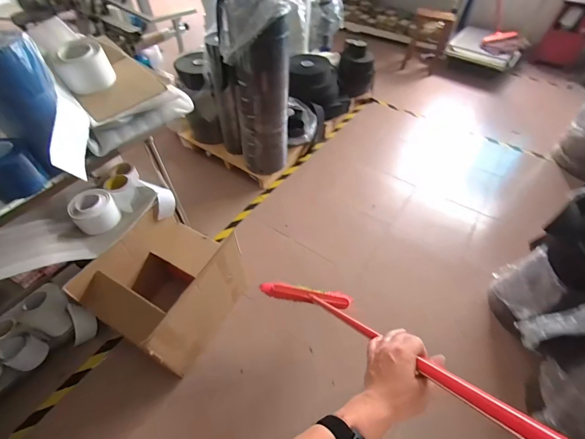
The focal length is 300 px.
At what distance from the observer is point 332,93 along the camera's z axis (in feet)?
6.939

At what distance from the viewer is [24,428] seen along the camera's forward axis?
111.2cm

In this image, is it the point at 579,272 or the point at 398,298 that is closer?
the point at 579,272

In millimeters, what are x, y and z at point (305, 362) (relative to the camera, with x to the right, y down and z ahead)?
(54, 604, 1279)

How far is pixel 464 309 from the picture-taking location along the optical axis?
167.5cm

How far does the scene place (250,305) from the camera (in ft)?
4.474

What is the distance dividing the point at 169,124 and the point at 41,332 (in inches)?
52.96

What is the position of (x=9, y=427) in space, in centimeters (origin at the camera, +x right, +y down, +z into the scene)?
(-100.8, 74.3, 107.9)

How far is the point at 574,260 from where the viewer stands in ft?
3.033

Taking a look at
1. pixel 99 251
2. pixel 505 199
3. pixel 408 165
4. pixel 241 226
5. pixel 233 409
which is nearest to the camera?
pixel 99 251

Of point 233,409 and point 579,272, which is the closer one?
point 579,272

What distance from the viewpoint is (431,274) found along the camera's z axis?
175.8 centimetres

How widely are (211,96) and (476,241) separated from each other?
5.364ft

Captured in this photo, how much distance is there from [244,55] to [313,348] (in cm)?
131.1

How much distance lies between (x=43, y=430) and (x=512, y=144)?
296.6 cm

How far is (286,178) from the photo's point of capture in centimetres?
192.0

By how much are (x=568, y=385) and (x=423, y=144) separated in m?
1.894

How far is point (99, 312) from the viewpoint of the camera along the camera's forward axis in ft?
3.674

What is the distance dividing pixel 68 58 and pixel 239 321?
111.1cm

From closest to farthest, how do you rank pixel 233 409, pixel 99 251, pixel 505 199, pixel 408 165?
1. pixel 99 251
2. pixel 233 409
3. pixel 505 199
4. pixel 408 165

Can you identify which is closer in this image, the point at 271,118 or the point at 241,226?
the point at 271,118

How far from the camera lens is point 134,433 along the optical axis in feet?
4.665

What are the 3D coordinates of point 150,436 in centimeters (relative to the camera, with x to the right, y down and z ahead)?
(-68.5, 105.1, 146.2)
